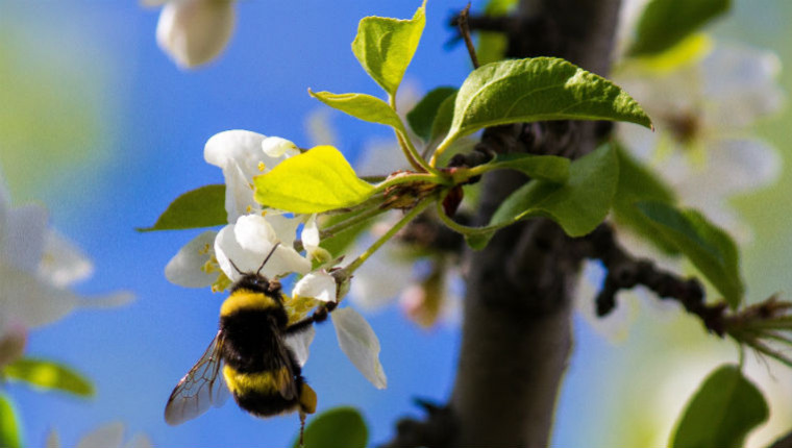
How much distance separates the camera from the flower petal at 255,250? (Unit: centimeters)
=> 15 centimeters
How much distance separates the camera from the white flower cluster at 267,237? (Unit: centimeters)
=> 15 centimeters
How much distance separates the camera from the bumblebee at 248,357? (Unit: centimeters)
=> 17 centimeters
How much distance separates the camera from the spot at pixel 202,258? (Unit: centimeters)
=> 16 centimeters
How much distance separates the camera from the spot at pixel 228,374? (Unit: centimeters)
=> 17 centimeters
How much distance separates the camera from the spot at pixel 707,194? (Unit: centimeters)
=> 26 centimeters
